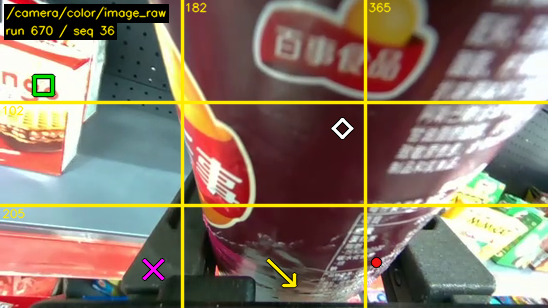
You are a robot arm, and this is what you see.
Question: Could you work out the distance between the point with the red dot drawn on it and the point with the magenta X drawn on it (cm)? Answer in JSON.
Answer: {"answer_cm": 5.7}

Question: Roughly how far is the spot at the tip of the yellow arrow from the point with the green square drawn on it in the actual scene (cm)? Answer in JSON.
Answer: {"answer_cm": 30.4}

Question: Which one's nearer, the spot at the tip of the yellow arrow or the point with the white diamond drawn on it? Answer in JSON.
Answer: {"answer": "point with the white diamond drawn on it"}

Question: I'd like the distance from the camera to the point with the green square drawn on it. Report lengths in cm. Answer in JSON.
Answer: {"answer_cm": 26.2}

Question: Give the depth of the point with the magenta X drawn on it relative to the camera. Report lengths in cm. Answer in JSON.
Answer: {"answer_cm": 7.3}

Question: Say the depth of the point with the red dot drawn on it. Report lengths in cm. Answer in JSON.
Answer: {"answer_cm": 7.0}

